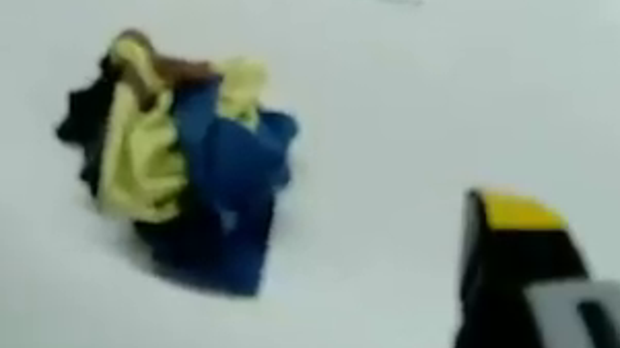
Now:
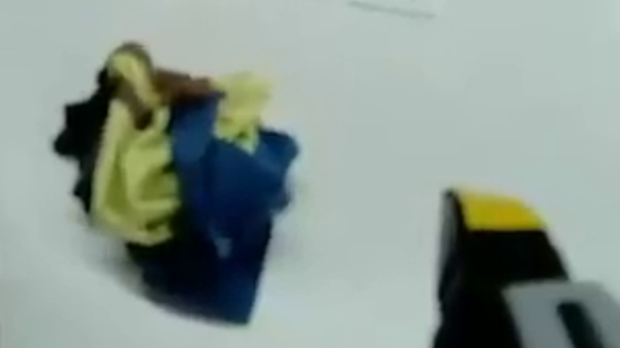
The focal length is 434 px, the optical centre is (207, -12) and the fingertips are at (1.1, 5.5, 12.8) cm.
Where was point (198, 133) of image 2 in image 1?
[201, 114]
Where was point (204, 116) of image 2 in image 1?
[206, 97]
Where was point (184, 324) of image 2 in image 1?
[191, 298]
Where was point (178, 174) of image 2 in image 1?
[183, 152]
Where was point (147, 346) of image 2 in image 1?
[154, 323]
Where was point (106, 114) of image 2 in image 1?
[111, 98]
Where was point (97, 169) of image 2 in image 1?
[105, 151]
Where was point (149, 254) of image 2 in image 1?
[156, 231]
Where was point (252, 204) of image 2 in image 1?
[254, 183]
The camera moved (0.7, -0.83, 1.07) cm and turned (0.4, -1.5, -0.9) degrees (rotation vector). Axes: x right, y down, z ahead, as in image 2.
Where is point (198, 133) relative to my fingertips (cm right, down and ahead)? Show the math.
Match in image 1: (201, 114)
Lens distortion: too large to triangulate
Depth by eye ≈ 26.4 cm
Right of the camera ≈ -0.6 cm
Down from the camera ≈ 9.2 cm
Offset = (right, down, depth) - fingertips = (-0.6, 9.2, 26.4) - (1.1, 5.5, 12.8) = (-1.7, 3.7, 13.6) cm
Would the fingertips close on that exact spot? no
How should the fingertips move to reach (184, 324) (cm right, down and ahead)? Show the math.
Match in image 1: (191, 298)
Lens distortion: too large to triangulate
Depth by eye ≈ 18.9 cm
Right of the camera ≈ -1.3 cm
Down from the camera ≈ 18.8 cm
Offset = (right, down, depth) - fingertips = (-1.3, 18.8, 18.9) - (1.1, 5.5, 12.8) = (-2.4, 13.3, 6.1) cm
Would the fingertips close on that exact spot? no
